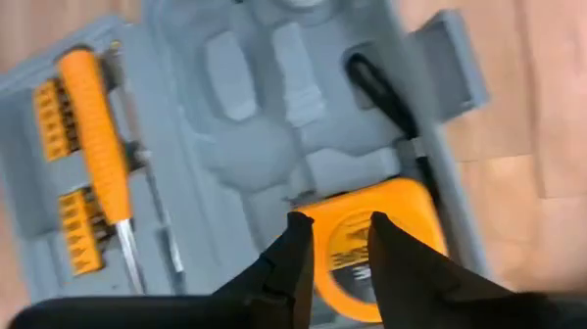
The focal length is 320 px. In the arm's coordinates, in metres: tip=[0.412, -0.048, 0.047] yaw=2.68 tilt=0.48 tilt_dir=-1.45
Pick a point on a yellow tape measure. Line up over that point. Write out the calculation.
Yellow tape measure: pixel (345, 257)
Where the gripper would land: (356, 223)
Offset right in the image ~ -0.004 m
Offset up in the image ~ -0.014 m
Image right, in the arm's axes = (cos(yaw), sin(yaw)) = (cos(2.68), sin(2.68)) = (-0.895, 0.445)
Image up, in the arm's axes = (-sin(yaw), cos(yaw)) = (-0.445, -0.895)
Move = offset right * image right + offset up * image up = -0.004 * (-0.895, 0.445) + (-0.014) * (-0.445, -0.895) = (0.010, 0.011) m
New position = tip + move = (0.412, -0.048) + (0.010, 0.011) = (0.422, -0.037) m
Distance to move = sqrt(0.010**2 + 0.011**2) = 0.015 m
Lined up before the move (within 0.02 m)? 0.015 < 0.02, so yes
